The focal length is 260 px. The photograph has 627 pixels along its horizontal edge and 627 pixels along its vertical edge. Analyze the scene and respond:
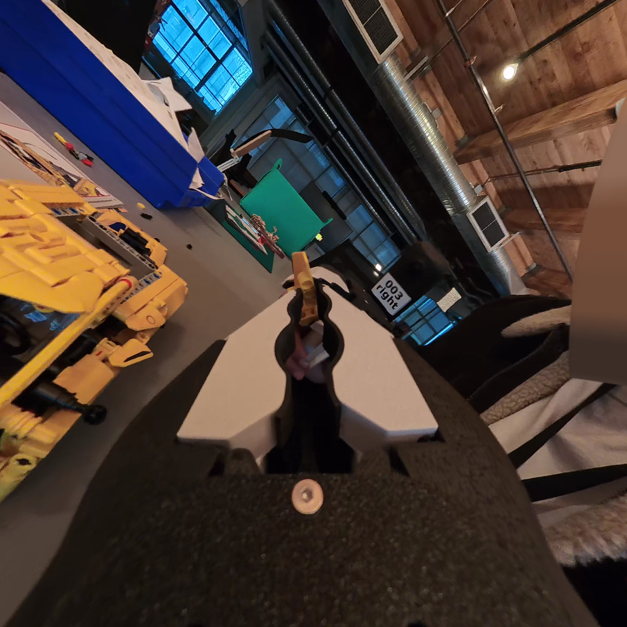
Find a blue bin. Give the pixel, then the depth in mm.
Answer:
(101, 111), 366 mm

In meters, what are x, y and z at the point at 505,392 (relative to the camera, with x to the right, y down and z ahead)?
(0.207, 0.085, 0.284)

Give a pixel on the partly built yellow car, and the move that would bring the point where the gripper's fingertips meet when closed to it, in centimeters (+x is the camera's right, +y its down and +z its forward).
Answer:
(68,288), offset (-9.7, 0.4, -4.9)

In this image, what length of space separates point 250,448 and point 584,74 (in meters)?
3.760

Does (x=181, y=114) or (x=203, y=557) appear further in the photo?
(x=181, y=114)

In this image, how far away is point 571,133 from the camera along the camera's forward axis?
223.9cm

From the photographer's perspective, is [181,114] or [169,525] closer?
[169,525]

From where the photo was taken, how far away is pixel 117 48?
1.027m

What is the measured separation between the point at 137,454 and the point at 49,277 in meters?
0.087

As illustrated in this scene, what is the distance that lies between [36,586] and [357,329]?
0.305 feet

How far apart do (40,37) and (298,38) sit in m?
5.599

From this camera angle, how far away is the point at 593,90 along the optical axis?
2249mm

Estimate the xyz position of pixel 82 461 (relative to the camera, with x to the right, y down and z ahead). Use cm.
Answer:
(-11.1, 7.1, 12.7)

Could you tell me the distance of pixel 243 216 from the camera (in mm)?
1172

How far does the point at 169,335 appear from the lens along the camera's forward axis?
239 mm

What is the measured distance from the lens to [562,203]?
3.264 meters

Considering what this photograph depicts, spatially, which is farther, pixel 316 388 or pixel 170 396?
pixel 316 388

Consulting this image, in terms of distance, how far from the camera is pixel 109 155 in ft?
1.279

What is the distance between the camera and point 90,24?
88.7cm
